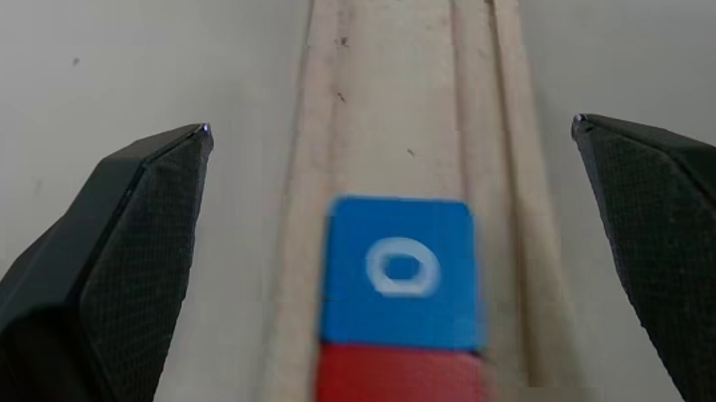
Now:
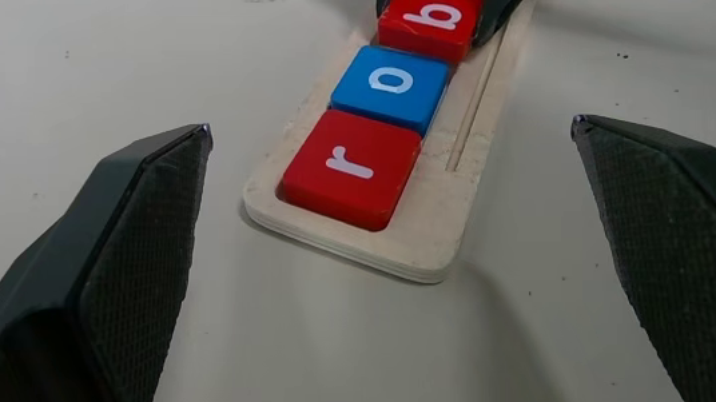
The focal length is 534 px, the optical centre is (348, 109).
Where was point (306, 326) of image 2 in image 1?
hidden
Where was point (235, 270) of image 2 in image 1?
[516, 194]
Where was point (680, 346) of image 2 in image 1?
on the gripper
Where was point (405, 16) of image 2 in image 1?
moved
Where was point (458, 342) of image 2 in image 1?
out of view
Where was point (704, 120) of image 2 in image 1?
out of view
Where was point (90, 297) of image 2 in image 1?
on the gripper
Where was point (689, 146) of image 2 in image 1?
on the gripper
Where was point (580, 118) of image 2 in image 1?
on the gripper
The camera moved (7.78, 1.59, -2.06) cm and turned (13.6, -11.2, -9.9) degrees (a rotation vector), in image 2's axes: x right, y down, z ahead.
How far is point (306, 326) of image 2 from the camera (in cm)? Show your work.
Match in image 1: hidden, so can't triangulate
Depth ≈ 11.0 cm
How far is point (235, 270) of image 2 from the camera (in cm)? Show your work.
Match in image 1: (516, 194)
Lens distortion: small
Corrected for the turn = (516, 194) rotated by (-13.6, 11.2, 9.9) degrees = (627, 389)
Shift in x = 627 − 235 = 392 px
Pixels from centre = 627 − 348 = 279 px
Depth = (focal length × move right − pixels from centre × move ahead) / shift = (534 × 7.78 − 279 × (-2.06)) / 392 = (4154.52 − (-574.74)) / 392 = 4729.26 / 392 = 12.1 cm
